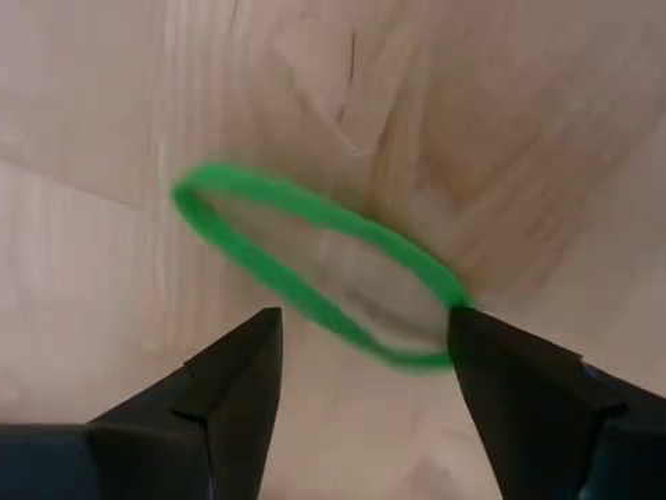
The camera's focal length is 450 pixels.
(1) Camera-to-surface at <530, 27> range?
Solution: ~78 millimetres.
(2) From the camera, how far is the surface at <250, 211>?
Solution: ~99 millimetres.
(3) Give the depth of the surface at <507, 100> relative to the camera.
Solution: ~84 millimetres.
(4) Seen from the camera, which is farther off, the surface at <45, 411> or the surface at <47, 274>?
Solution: The surface at <45, 411>.
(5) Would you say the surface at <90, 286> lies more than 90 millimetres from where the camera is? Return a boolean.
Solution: True
